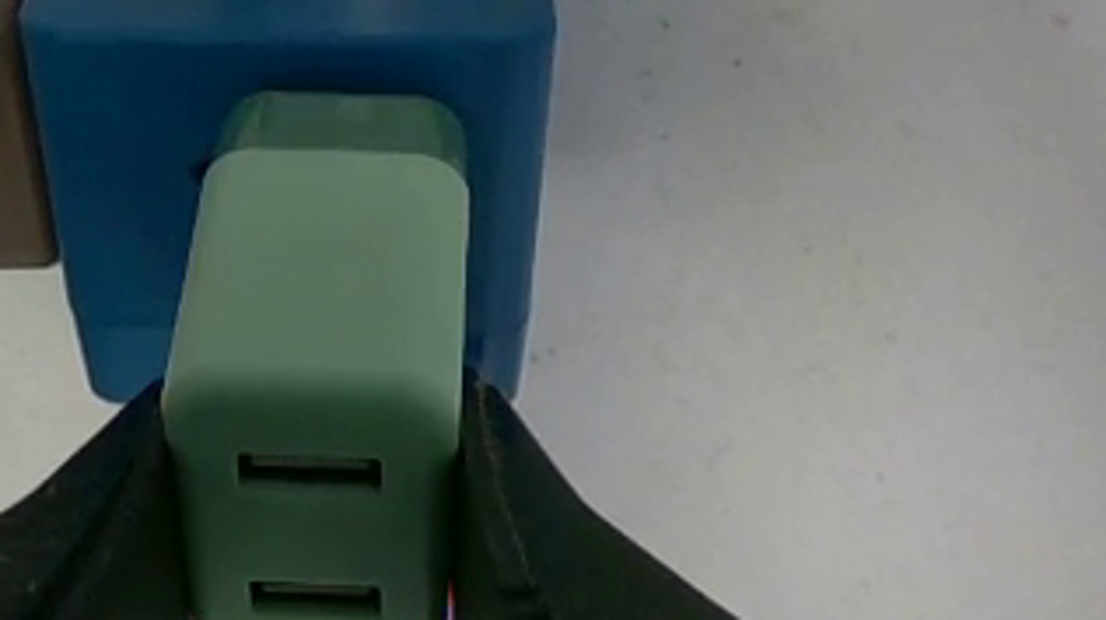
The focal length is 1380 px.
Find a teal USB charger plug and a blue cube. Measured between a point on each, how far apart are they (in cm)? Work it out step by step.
Teal USB charger plug: at (323, 302), depth ~ 12.6 cm
Blue cube: at (159, 22), depth ~ 15.1 cm
Offset in the image plane ~ 3.5 cm
Depth offset = 15.1 - 12.6 = 2.5 cm
Total distance = sqrt(offset in the image plane**2 + depth offset**2) = sqrt(3.5**2 + 2.5**2) = 4.3 cm
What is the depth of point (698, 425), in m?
0.27
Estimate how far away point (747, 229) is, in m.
0.23
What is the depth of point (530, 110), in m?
0.15
